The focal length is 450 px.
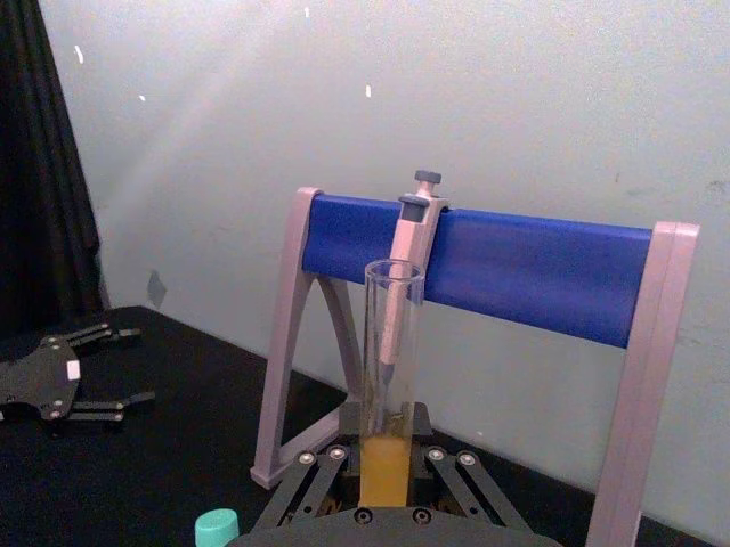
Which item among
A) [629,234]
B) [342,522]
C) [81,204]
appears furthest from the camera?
[81,204]

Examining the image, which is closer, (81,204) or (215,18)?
(215,18)

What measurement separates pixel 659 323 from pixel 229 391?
1.603 feet

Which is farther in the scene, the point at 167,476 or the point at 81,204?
the point at 81,204

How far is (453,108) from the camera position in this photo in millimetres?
411

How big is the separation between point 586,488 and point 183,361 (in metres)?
0.531

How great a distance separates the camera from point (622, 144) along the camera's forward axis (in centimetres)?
33.8

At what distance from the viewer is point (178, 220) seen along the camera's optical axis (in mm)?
728

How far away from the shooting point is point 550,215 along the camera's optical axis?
38.2cm

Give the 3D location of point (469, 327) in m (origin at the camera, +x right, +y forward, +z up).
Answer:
(0.108, 0.453, -0.054)

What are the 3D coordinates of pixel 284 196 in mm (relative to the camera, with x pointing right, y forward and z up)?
(-99, 573, 99)

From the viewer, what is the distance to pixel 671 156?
1.054ft

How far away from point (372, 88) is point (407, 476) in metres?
0.408

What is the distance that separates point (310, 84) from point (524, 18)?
0.238 meters

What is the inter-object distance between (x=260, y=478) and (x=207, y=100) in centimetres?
48.9

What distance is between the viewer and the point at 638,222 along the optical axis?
1.125ft

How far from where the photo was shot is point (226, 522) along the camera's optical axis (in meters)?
0.232

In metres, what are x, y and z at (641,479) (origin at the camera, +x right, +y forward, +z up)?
(0.152, 0.242, -0.112)

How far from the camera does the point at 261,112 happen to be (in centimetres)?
56.0

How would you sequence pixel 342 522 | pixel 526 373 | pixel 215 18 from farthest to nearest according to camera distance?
pixel 215 18, pixel 526 373, pixel 342 522

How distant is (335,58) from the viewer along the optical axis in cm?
47.6

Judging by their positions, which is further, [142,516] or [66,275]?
[66,275]

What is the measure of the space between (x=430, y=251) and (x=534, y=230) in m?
0.070
